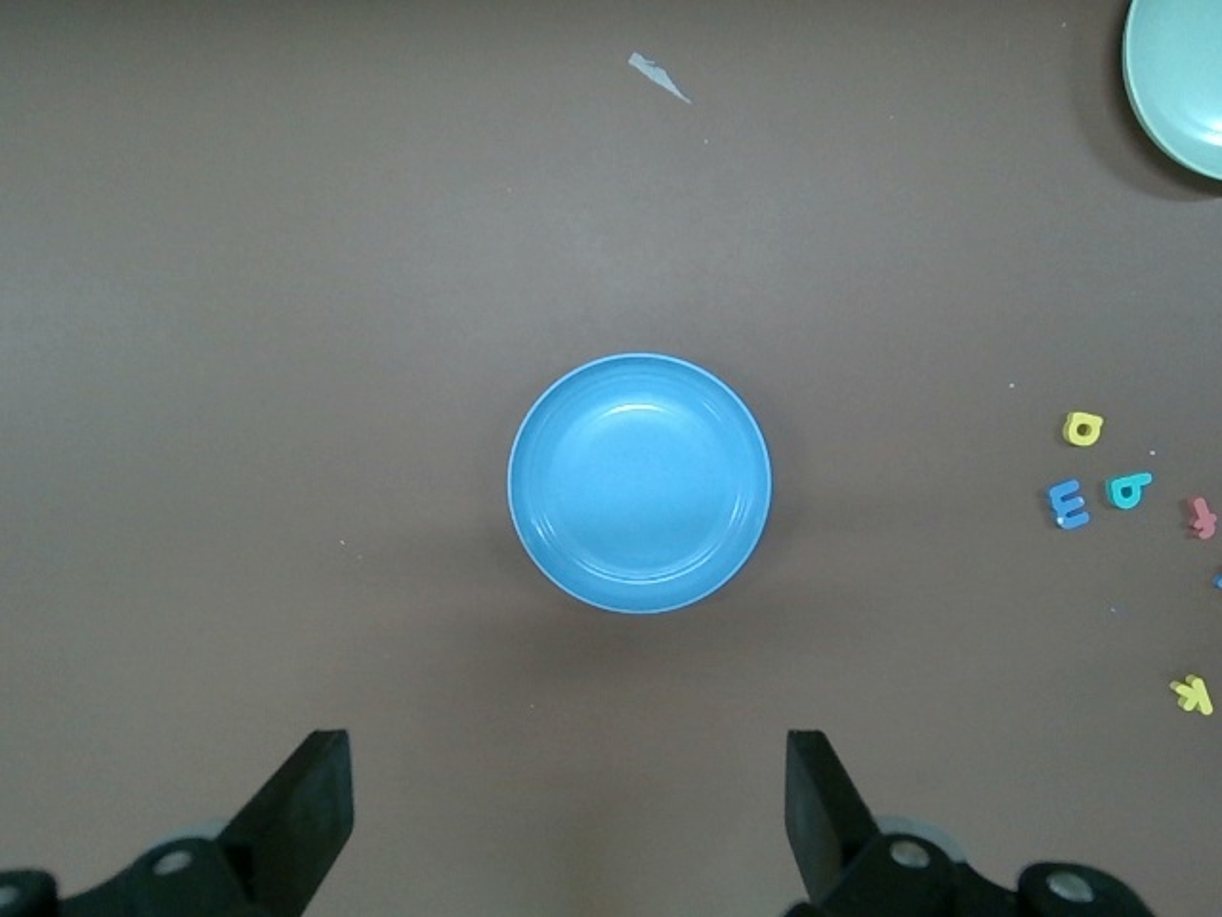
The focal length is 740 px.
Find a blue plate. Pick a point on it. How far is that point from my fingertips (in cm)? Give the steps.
Where the fingertips would meet: pixel (570, 746), depth ≈ 16.4 cm
Blue plate: pixel (638, 459), depth ≈ 56.7 cm
Forward = object depth - fingertip depth = 56.7 - 16.4 = 40.3 cm
Right of the fingertips ≈ 2.7 cm
Down from the fingertips ≈ -6.8 cm
Total distance = √(forward² + right² + down²) = √(40.3² + 2.7² + (-6.8)²) = 41.0 cm
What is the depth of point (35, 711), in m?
0.611
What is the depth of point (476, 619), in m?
0.595
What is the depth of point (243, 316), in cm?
56.7
